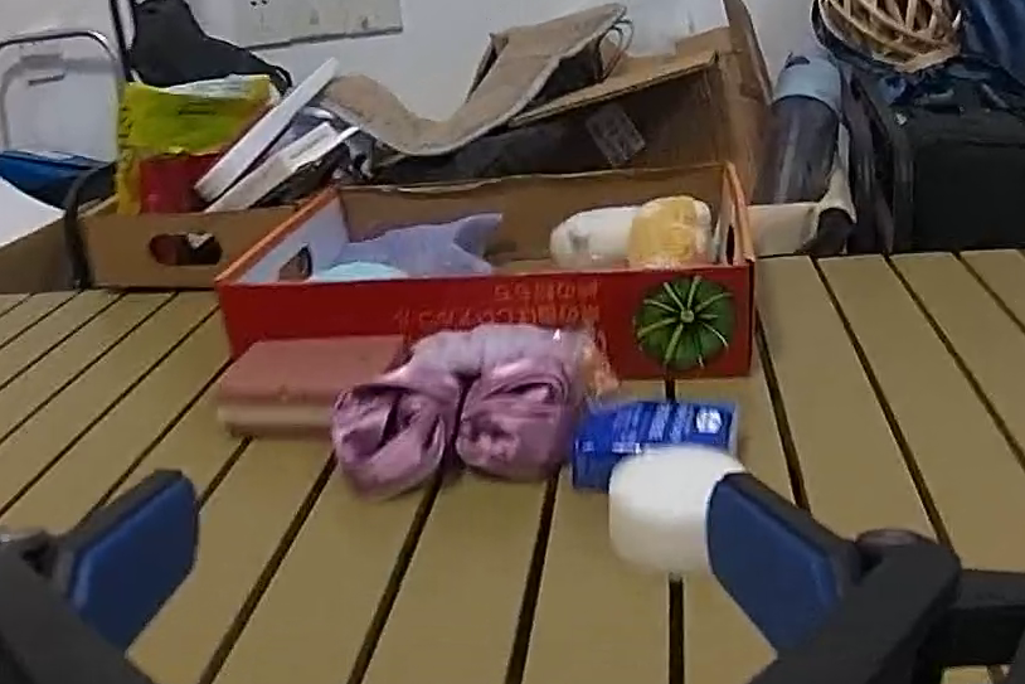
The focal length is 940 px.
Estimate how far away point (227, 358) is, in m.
0.652
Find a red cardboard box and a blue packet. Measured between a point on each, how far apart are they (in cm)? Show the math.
Red cardboard box: pixel (490, 305), depth ≈ 54.1 cm
Blue packet: pixel (654, 433), depth ≈ 42.8 cm
Offset in the image plane ≈ 9.2 cm
Depth offset = 54.1 - 42.8 = 11.3 cm
Distance = sqrt(offset in the image plane^2 + depth offset^2) = sqrt(9.2^2 + 11.3^2) = 14.6 cm
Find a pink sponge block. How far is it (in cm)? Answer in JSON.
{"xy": [301, 383], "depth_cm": 51.9}
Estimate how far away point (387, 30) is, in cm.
132.0
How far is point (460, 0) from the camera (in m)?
1.282
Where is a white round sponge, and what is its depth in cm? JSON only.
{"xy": [660, 509], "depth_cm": 36.4}
